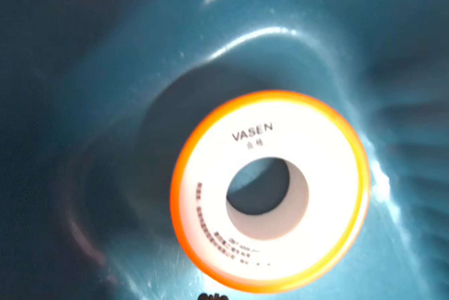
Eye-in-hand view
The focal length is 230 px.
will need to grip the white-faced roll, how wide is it Close to 66 millimeters.
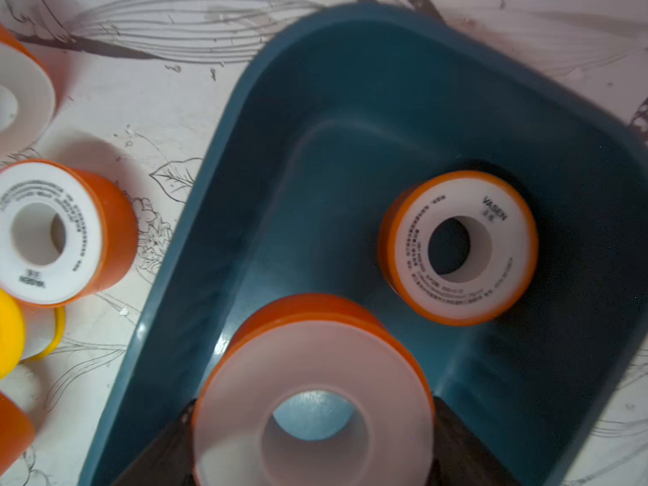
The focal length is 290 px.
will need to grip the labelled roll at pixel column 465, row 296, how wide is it Close to 72 millimeters.
